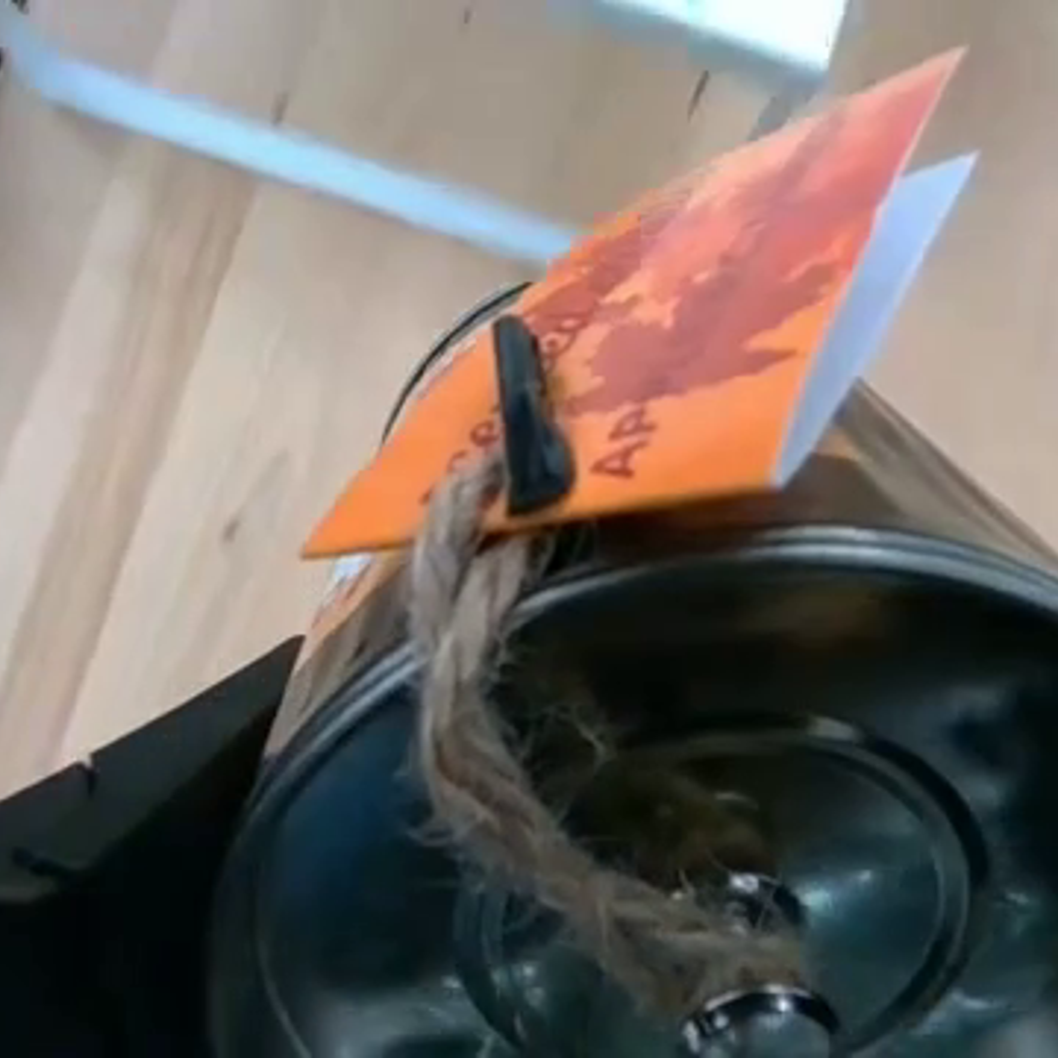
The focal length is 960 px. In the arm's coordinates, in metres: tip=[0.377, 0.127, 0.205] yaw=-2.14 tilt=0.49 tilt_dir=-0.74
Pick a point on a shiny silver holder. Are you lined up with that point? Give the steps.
Shiny silver holder: at (771, 794)
Going straight down, the gripper lands at: (680, 687)
Offset right in the picture ~ 0.001 m
Offset up in the picture ~ -0.007 m
Picture right, in the arm's axes = (cos(yaw), sin(yaw)) = (cos(-2.14), sin(-2.14)) = (-0.539, -0.842)
Picture up, in the arm's axes = (-sin(yaw), cos(yaw)) = (0.842, -0.539)
Move = offset right * picture right + offset up * picture up = 0.001 * (-0.539, -0.842) + (-0.007) * (0.842, -0.539) = (-0.006, 0.003) m
New position = tip + move = (0.377, 0.127) + (-0.006, 0.003) = (0.371, 0.130) m
Length of the move = sqrt((-0.006)**2 + 0.003**2) = 0.007 m
Lined up (within 0.02 m)? 0.007 < 0.02, so yes
